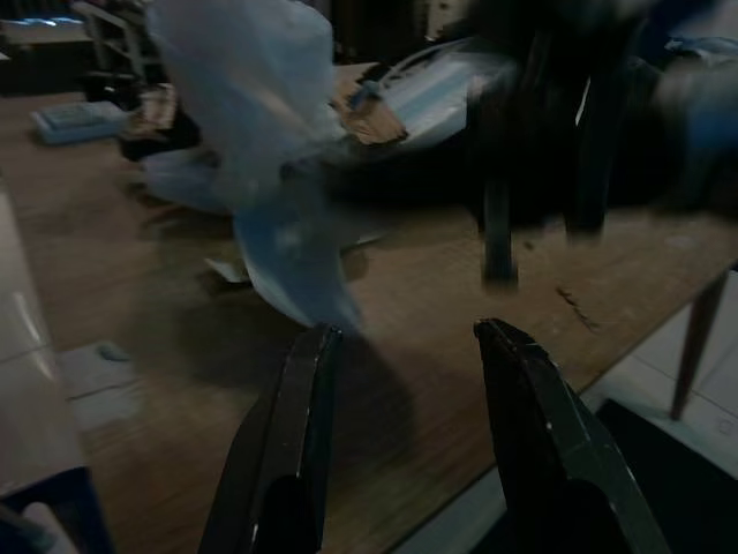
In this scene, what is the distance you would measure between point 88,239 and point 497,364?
0.313 metres

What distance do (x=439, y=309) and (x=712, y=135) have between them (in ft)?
0.527

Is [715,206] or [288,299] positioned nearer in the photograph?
[715,206]

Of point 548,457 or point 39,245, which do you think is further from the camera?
point 39,245

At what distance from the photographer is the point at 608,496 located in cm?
6.0

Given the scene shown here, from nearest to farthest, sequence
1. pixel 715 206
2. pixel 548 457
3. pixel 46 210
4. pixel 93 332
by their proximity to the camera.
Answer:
1. pixel 548 457
2. pixel 715 206
3. pixel 93 332
4. pixel 46 210

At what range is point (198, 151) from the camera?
36.2 cm

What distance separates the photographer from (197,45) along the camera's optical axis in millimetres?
279

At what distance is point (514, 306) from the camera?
0.300 m

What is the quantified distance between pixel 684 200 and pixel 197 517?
223 millimetres

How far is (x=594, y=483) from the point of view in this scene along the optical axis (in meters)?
0.062

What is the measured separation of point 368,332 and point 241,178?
14.2cm

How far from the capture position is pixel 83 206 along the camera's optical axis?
353 mm

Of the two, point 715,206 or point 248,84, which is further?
point 248,84

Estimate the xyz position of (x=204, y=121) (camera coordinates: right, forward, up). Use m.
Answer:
(-0.112, 0.313, 0.101)

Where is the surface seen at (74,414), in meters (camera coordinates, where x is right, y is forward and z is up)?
(-0.133, 0.210, -0.062)

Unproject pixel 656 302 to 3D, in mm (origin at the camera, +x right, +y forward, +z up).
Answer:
(192, 320, -19)

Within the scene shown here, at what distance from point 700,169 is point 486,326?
11.3cm

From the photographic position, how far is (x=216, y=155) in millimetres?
329

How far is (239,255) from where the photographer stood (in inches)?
12.46

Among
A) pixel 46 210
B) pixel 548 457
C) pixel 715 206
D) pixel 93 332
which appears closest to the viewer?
pixel 548 457

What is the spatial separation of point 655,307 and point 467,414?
0.172 metres

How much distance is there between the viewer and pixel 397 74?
21.58 inches
